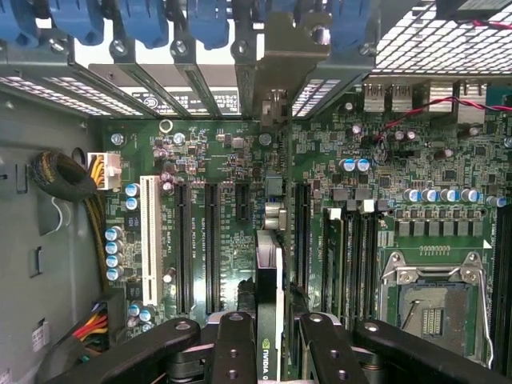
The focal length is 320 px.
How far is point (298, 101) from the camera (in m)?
0.156
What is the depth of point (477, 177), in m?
0.219
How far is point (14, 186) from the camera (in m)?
0.144
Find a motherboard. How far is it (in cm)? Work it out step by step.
Location: (385, 228)
Endpoints: (115, 230), (495, 238)
Size in the image = √((495 − 115)² + (238 − 230)²) = 380 px
Real size ≈ 26.8 cm
Depth = focal length × real size ÷ size in the image = 320 × 26.8 ÷ 380 = 22.6 cm
